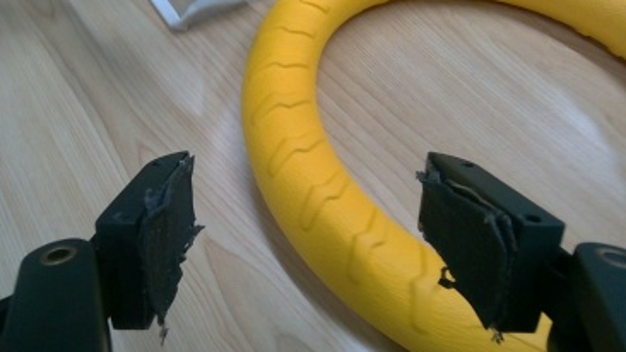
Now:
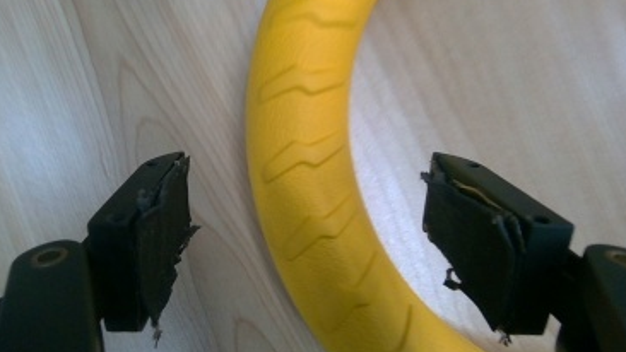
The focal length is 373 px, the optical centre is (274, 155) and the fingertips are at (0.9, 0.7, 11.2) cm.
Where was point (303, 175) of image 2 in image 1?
[299, 159]
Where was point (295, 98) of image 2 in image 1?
[279, 111]
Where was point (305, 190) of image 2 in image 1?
[303, 169]
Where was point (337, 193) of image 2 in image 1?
[329, 167]
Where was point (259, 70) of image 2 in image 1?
[248, 103]
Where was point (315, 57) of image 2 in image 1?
[286, 85]
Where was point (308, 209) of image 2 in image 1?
[310, 181]
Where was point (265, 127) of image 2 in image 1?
[262, 137]
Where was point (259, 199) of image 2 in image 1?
[270, 194]
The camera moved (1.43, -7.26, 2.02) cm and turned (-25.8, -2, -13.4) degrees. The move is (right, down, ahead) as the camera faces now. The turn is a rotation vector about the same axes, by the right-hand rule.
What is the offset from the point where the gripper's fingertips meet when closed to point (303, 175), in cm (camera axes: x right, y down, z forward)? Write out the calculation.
Same point in image 1: (299, 159)
Lens distortion: small
Without the rotation = (299, 159) rotated by (25.8, 2, 13.4) degrees = (335, -11)
Disparity in y = -11 - 175 = -186 px
Pixels from centre = -11 - 155 = -166 px
Depth = (focal length * move down - pixels from centre * move ahead) / disparity = (373 * (-7.26) - (-166) * 2.02) / (-186) = (-2707.98 - (-335.32)) / (-186) = -2372.66 / (-186) = 12.8 cm
Right of the camera = (x - centre x) * depth / focal length = (303 - 274) * 12.8 / 373 = 1.0 cm
Down from the camera = (y - centre y) * depth / focal length = (175 - 155) * 12.8 / 373 = 0.7 cm
From the fingertips = (right, down, depth) - fingertips = (1.0, 0.7, 12.8) - (0.9, 0.7, 11.2) = (0.1, 0.0, 1.6) cm
Between the fingers? maybe
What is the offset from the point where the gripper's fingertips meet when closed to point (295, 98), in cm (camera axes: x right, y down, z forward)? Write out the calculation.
Same point in image 1: (279, 111)
Lens distortion: small
Without the rotation = (279, 111) rotated by (25.8, 2, 13.4) degrees = (328, -77)
Disparity in y = -77 - 98 = -175 px
Pixels from centre = -77 - 155 = -232 px
Depth = (focal length * move down - pixels from centre * move ahead) / disparity = (373 * (-7.26) - (-232) * 2.02) / (-175) = (-2707.98 - (-468.64)) / (-175) = -2239.34 / (-175) = 12.8 cm
Right of the camera = (x - centre x) * depth / focal length = (295 - 274) * 12.8 / 373 = 0.7 cm
Down from the camera = (y - centre y) * depth / focal length = (98 - 155) * 12.8 / 373 = -2.0 cm
From the fingertips = (right, down, depth) - fingertips = (0.7, -2.0, 12.8) - (0.9, 0.7, 11.2) = (-0.2, -2.7, 1.6) cm
Between the fingers? no
